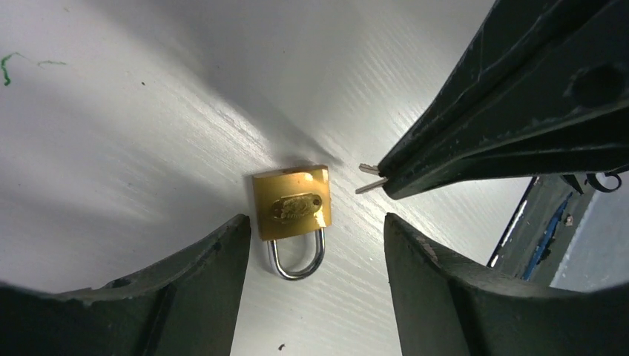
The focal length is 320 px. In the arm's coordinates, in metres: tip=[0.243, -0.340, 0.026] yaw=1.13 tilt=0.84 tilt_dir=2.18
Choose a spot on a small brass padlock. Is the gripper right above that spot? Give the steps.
Small brass padlock: pixel (291, 190)
Going straight down, the gripper lands at: (306, 214)
Error right in the picture: about -0.007 m
Error up in the picture: about 0.012 m
Picture right, in the arm's axes = (cos(yaw), sin(yaw)) = (cos(1.13), sin(1.13)) = (0.427, 0.904)
Picture up, in the arm's axes = (-sin(yaw), cos(yaw)) = (-0.904, 0.427)
Move = error right * picture right + error up * picture up = -0.007 * (0.427, 0.904) + 0.012 * (-0.904, 0.427) = (-0.014, -0.001) m
Goal = tip + move = (0.243, -0.340) + (-0.014, -0.001) = (0.229, -0.341) m
Distance to move = sqrt((-0.014)^2 + (-0.001)^2) = 0.014 m
Lined up (within 0.02 m)? 0.014 < 0.02, so yes
